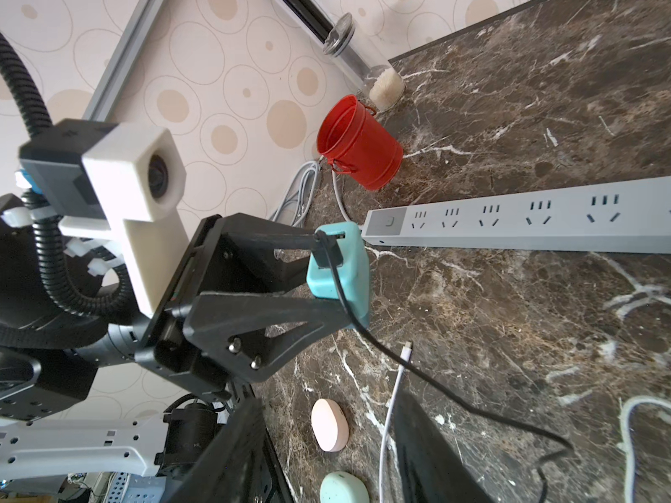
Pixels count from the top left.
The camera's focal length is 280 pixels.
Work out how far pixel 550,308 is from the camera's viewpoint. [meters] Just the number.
0.250
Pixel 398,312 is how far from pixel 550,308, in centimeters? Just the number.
16.0
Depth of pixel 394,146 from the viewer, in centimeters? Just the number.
46.2
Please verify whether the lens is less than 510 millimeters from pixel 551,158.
yes
